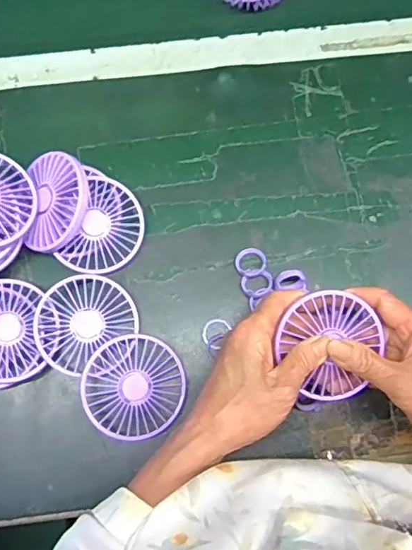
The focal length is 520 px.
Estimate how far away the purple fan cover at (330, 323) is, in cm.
41.4
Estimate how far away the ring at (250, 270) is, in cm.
47.6
